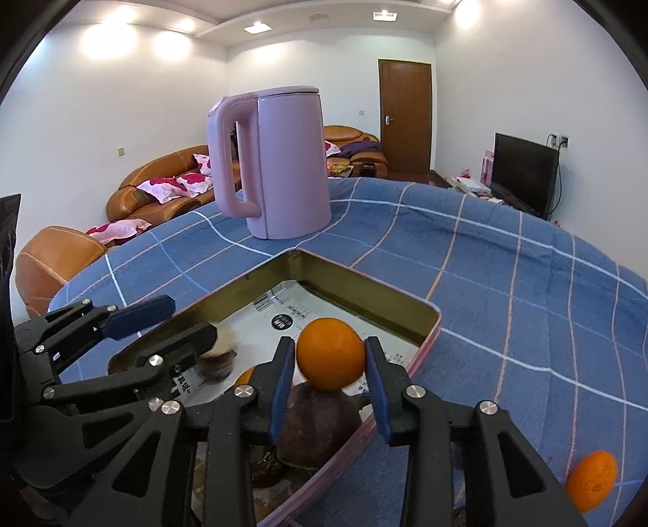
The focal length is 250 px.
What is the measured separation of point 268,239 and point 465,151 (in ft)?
10.000

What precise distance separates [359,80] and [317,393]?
4.396 m

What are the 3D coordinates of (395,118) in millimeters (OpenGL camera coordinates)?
(1129, 2628, -3358)

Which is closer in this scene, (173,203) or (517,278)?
(517,278)

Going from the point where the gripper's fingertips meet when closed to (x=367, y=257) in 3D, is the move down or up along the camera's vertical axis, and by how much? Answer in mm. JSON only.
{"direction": "up", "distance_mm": 62}

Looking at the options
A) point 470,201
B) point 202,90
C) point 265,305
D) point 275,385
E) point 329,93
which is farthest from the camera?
point 329,93

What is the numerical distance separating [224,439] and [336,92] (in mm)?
4388

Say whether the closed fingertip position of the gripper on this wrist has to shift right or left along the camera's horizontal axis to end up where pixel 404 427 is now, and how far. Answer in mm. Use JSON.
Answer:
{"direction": "right", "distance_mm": 22}

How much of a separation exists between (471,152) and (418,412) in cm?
305.0

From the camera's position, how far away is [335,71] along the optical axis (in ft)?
9.789

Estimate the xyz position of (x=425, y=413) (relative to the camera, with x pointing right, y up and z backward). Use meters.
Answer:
(0.030, -0.040, -0.063)

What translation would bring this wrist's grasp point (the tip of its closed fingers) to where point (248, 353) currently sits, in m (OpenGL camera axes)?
(-0.064, -0.023, -0.058)

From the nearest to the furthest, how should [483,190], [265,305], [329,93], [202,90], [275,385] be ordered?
[275,385] < [265,305] < [483,190] < [202,90] < [329,93]

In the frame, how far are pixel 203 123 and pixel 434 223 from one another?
4001mm

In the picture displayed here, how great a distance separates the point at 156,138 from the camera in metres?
2.119

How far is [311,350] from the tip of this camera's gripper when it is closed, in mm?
25

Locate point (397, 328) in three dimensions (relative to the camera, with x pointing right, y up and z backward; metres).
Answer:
(0.057, -0.039, -0.192)

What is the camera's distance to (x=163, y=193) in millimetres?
1744

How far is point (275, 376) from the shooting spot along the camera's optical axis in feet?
0.289

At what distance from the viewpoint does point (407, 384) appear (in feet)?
0.265

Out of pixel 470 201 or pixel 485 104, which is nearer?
pixel 470 201

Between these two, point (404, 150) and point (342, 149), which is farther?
point (404, 150)

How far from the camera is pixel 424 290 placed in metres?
0.241

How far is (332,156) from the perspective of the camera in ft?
9.815

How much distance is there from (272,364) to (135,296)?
0.872 feet

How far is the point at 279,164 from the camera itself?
0.292m

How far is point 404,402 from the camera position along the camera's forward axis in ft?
0.234
